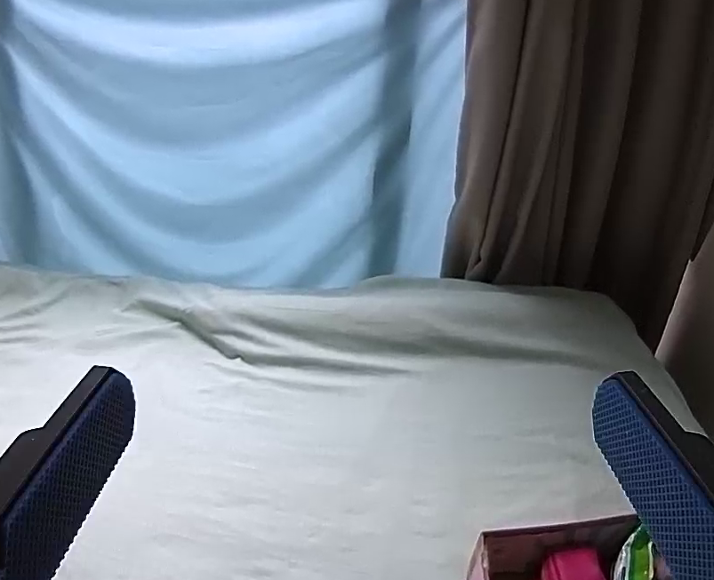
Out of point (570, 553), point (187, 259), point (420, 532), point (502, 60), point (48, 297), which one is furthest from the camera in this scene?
point (187, 259)

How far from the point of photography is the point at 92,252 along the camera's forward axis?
3.956ft

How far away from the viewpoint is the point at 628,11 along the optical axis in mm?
786

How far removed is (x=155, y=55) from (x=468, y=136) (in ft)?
2.110

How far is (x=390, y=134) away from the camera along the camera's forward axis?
1098 mm

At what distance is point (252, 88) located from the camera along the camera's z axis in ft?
3.386

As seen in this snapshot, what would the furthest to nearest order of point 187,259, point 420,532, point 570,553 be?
point 187,259 → point 420,532 → point 570,553

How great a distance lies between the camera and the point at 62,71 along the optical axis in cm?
98.2

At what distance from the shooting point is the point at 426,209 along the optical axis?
1194mm

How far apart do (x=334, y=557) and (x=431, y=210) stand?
2.649 feet

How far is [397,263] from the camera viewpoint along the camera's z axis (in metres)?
1.265

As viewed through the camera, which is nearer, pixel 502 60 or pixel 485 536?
pixel 485 536

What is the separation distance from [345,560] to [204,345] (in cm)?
43.7

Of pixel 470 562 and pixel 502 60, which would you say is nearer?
pixel 470 562

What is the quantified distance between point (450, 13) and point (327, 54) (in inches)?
10.24

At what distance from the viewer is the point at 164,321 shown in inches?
35.76

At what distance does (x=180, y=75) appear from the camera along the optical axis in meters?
1.006

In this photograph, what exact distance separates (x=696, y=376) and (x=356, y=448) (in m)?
0.721

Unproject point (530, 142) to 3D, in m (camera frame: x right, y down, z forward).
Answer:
(0.295, -0.246, 0.872)

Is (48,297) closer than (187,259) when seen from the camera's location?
Yes

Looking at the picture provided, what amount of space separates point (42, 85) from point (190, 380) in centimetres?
74.5

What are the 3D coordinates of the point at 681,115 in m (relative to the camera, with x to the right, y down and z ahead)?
(0.631, -0.323, 0.887)

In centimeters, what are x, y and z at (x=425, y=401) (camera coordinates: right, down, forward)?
(10.2, 16.8, 81.0)
